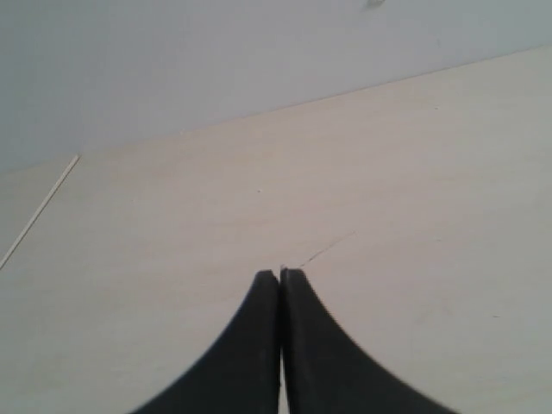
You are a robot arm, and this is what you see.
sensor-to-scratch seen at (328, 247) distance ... 401 mm
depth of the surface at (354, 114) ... 613 mm
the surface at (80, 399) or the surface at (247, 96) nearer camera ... The surface at (80, 399)
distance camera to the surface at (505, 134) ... 483 mm
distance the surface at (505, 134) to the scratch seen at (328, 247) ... 253 mm
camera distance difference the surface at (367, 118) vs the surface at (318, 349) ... 515 mm
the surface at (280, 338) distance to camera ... 97 mm
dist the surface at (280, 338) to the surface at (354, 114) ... 547 mm
